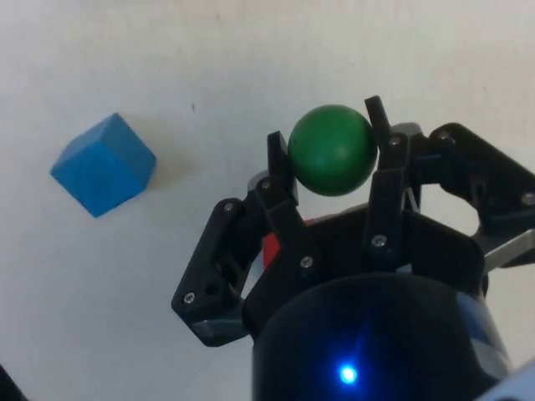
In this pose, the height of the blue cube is 51 millimetres.
